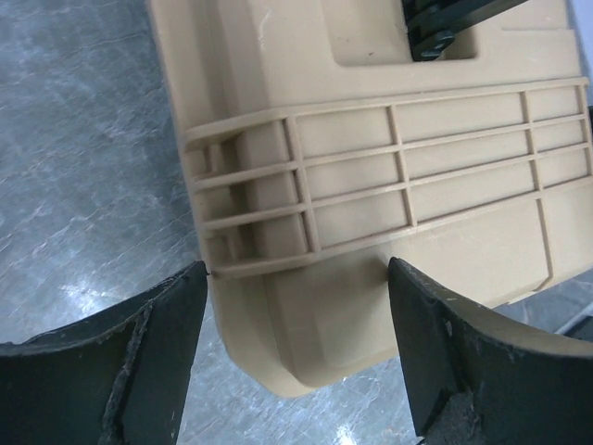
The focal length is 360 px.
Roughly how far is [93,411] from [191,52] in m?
0.13

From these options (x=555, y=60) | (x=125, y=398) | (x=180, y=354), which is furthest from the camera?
(x=555, y=60)

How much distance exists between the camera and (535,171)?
18.8cm

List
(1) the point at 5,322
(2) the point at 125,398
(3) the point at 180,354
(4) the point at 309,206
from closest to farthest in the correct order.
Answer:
1. (2) the point at 125,398
2. (3) the point at 180,354
3. (4) the point at 309,206
4. (1) the point at 5,322

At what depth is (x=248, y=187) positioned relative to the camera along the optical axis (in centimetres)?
14.3

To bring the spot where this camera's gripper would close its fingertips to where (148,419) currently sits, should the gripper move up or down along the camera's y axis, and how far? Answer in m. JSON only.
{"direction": "down", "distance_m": 0.030}

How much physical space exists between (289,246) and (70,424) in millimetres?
86

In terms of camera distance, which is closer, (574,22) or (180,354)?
(180,354)

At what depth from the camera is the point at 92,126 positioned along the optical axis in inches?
11.81

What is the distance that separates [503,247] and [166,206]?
10.40 inches

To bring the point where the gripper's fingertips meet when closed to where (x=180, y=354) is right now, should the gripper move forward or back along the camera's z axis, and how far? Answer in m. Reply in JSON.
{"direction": "back", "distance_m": 0.034}

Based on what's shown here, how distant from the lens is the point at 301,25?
0.14 meters

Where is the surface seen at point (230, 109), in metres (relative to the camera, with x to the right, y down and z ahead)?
(-0.028, -0.045, 0.142)

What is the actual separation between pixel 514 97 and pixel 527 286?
3.89 inches

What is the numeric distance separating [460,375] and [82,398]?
0.08 m

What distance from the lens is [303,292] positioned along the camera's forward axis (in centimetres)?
13.9

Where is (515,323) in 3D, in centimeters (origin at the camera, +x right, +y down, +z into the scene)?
(5.1, 2.4, 8.5)

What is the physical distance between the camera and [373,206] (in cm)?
14.9

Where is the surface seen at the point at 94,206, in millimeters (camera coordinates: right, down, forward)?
(-173, -14, 300)

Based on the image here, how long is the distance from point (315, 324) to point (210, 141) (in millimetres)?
82

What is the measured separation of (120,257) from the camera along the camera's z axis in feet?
1.01

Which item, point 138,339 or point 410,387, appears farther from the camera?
point 410,387

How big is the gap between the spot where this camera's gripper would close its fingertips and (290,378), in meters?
0.05

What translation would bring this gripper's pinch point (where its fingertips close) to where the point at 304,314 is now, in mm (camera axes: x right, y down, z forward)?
(3, 16, -9)

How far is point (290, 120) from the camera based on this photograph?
5.26 inches

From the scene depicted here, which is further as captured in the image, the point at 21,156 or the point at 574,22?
the point at 21,156

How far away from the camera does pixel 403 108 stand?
15.6 cm
